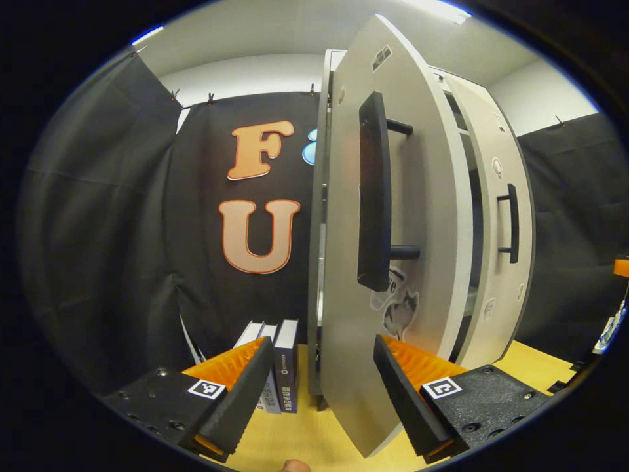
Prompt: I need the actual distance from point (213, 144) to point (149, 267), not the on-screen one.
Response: 61.6 cm

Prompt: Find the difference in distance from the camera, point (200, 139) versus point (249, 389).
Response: 67.1 cm

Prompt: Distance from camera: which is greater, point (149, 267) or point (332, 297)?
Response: Point (149, 267)

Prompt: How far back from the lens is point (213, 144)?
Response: 75.6 cm

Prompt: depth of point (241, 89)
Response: 84.5 cm

